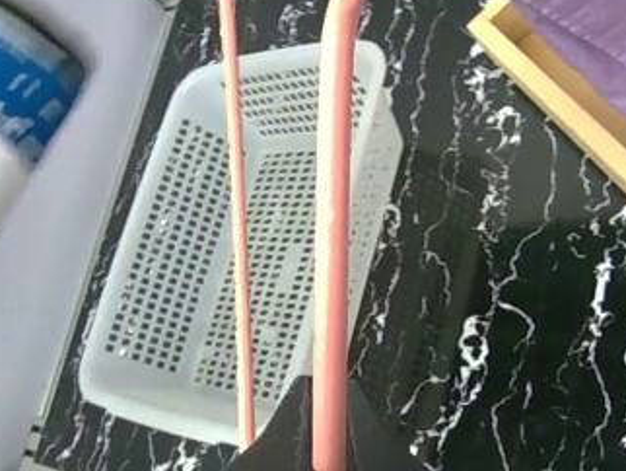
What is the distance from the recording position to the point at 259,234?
78.4 cm

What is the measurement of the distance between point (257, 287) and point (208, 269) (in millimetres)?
68

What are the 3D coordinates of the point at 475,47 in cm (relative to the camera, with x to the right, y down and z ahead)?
(15.0, -17.2, 71.2)

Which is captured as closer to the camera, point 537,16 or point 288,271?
point 537,16

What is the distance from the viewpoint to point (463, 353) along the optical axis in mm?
594

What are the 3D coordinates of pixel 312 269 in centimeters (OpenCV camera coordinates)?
(-0.1, 3.3, 72.1)

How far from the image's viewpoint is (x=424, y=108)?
0.723 m

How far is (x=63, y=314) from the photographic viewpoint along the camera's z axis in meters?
1.017

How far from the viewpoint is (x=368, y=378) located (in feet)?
2.093

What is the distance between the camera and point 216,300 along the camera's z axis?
2.581ft

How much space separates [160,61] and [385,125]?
0.495 meters

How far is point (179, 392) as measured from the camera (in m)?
0.750

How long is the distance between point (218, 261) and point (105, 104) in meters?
0.397

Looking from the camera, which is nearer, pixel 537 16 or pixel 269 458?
pixel 269 458

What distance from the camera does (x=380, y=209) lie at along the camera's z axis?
2.236 ft

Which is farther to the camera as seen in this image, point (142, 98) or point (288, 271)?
point (142, 98)

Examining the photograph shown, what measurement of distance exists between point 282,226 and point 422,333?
20.8 cm
